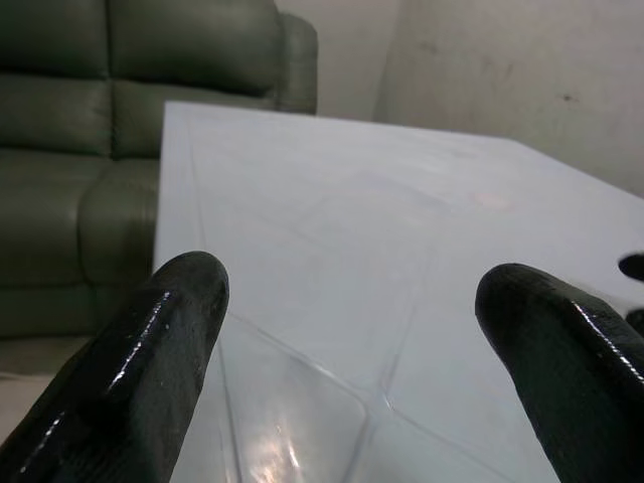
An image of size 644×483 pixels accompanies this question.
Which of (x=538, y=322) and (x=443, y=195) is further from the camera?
(x=443, y=195)

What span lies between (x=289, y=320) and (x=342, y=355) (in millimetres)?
38

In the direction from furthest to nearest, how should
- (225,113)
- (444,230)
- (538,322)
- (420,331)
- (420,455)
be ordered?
(225,113), (444,230), (420,331), (420,455), (538,322)

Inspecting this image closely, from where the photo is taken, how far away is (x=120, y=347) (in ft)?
0.201

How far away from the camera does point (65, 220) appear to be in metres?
0.850

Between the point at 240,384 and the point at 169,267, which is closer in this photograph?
the point at 169,267

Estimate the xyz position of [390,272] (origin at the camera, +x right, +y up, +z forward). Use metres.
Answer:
(0.046, -0.023, 0.305)

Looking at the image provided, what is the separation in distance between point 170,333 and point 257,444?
0.111 m

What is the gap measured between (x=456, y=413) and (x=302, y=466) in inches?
3.12

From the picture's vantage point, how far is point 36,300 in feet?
3.014

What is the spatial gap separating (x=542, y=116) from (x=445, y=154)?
508 mm

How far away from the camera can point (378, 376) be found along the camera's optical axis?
204 millimetres

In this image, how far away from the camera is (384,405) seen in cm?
18.8

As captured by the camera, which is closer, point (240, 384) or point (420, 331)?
point (240, 384)

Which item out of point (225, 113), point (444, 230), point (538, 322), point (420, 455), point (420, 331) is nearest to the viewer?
point (538, 322)

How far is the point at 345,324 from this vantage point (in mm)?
239

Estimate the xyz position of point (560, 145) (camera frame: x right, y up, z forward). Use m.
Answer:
(0.568, 0.235, 0.996)

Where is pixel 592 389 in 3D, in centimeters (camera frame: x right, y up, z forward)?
(4.2, -2.4, 6.5)

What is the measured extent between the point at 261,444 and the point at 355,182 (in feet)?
1.188

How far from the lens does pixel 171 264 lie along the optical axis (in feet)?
0.299

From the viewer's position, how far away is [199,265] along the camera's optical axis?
94mm

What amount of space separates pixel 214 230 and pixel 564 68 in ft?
3.367

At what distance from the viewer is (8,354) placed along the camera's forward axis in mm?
988
